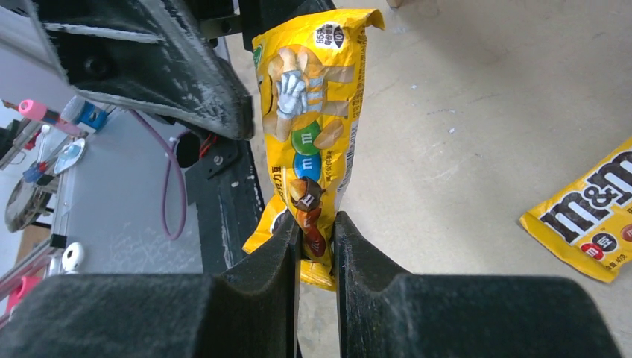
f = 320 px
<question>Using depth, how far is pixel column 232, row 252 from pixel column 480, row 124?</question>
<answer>12.3 inches</answer>
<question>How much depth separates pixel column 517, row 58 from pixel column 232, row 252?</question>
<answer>4.2 inches</answer>
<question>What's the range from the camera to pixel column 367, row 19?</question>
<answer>3.7 inches</answer>
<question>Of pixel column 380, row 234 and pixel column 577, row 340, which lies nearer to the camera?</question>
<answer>pixel column 577, row 340</answer>
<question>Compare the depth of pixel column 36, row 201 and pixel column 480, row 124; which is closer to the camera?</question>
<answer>pixel column 480, row 124</answer>
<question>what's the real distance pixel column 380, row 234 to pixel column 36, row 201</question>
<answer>62.4 inches</answer>
